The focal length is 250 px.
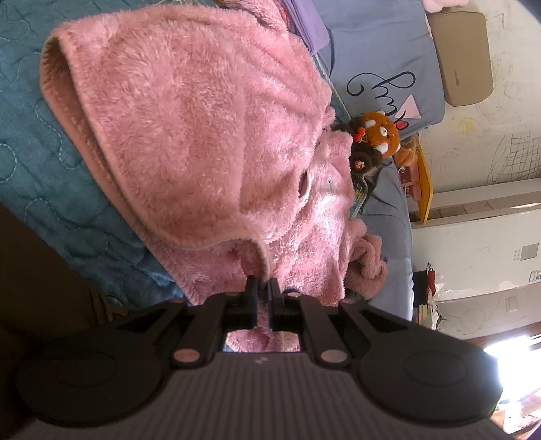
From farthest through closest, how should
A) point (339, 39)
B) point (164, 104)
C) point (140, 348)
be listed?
point (339, 39) > point (164, 104) > point (140, 348)

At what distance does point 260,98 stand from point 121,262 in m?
0.202

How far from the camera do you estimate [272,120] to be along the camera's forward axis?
253 mm

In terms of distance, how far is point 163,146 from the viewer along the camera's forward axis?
0.415 ft

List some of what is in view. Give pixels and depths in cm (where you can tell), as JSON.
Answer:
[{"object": "pink robe", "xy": [203, 135], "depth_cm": 14.9}, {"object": "blue quilt", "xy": [44, 159]}]

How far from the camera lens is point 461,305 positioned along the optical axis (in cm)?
98.8

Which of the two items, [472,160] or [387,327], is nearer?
[387,327]

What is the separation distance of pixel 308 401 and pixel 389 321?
45mm

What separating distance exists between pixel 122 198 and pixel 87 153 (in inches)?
1.29

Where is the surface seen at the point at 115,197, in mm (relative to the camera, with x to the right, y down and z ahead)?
(-79, -13, 121)

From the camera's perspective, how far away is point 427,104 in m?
0.661

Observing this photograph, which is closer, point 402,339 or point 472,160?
point 402,339

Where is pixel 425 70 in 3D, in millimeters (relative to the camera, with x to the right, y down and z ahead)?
(533, -490, 573)

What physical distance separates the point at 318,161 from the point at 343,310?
1.109 ft

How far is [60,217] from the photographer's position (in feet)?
0.331

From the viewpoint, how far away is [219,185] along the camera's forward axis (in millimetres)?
160

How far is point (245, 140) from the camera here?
20.4cm

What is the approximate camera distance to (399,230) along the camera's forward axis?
0.619m
